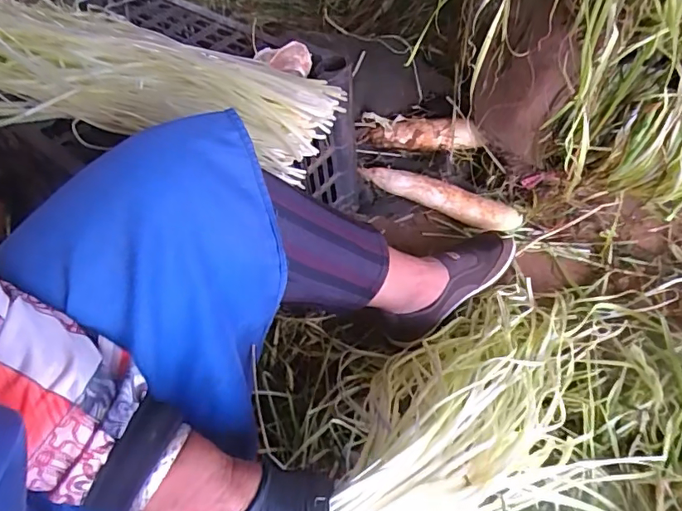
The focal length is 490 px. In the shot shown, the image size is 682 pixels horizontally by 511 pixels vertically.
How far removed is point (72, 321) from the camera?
35.7cm

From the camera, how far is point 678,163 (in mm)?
622

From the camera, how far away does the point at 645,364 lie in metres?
0.662

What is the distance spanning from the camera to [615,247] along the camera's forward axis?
2.636 ft

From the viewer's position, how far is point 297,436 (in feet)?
2.018

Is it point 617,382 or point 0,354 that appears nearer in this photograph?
point 0,354

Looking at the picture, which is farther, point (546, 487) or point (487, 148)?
point (487, 148)

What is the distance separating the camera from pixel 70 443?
1.056 ft

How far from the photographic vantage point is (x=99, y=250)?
1.250 ft

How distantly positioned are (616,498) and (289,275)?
443 millimetres

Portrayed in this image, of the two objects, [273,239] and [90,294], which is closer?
[90,294]

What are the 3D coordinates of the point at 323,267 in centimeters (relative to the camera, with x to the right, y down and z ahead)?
(-1.7, 1.1, 52.0)

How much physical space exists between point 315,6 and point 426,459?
3.545 ft

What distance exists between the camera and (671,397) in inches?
24.68

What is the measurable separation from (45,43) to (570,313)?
804mm

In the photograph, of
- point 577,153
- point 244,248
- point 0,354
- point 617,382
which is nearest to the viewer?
point 0,354

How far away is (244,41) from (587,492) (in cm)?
71.9

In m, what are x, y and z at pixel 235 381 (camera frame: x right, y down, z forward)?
(-0.093, 0.111, 0.455)

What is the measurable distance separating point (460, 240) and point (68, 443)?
2.045ft

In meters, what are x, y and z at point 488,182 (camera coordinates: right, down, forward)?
(0.265, -0.131, 0.859)

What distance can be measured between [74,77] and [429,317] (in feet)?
1.828

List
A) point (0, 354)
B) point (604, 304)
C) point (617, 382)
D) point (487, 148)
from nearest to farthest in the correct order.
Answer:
point (0, 354)
point (617, 382)
point (604, 304)
point (487, 148)

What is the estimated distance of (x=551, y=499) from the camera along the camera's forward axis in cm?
53.1
